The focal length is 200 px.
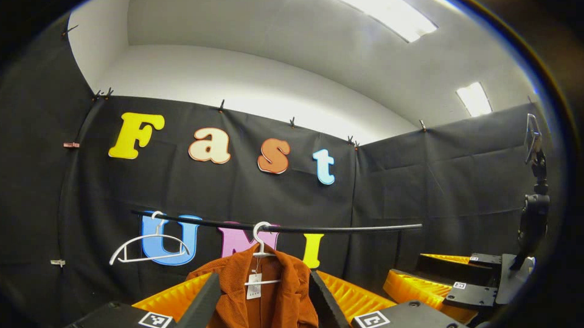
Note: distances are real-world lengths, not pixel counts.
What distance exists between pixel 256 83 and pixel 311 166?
119.1 cm

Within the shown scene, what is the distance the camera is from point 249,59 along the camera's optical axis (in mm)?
1896

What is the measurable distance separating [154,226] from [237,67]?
72.86 inches

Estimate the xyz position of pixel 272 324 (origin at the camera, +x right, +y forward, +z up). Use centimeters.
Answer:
(-3.0, 34.0, -47.3)

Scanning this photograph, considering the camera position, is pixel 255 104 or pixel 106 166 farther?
pixel 255 104

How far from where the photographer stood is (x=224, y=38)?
5.601 feet

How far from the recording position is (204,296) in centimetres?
8.8

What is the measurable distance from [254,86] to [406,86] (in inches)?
79.12

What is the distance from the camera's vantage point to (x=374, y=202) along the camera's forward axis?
1.049 m

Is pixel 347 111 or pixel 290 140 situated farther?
pixel 347 111

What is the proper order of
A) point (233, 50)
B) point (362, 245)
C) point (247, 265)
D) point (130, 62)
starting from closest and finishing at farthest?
point (247, 265), point (362, 245), point (130, 62), point (233, 50)

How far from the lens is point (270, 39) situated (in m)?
1.795

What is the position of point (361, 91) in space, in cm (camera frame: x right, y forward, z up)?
(98.3, 240.8, 114.7)

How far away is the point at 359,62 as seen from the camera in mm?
2033

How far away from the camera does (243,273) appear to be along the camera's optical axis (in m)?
0.340

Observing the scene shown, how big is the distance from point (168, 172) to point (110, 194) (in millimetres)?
338

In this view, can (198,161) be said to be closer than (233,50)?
Yes

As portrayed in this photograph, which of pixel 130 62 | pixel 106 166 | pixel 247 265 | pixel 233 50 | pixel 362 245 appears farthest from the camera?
pixel 233 50

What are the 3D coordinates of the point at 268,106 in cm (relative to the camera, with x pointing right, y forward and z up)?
(-19.8, 169.0, 59.6)

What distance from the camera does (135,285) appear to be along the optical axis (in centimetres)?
50.8

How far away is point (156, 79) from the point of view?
1308 mm

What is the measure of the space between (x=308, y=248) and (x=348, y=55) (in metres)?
2.334

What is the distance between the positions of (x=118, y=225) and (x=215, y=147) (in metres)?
0.668
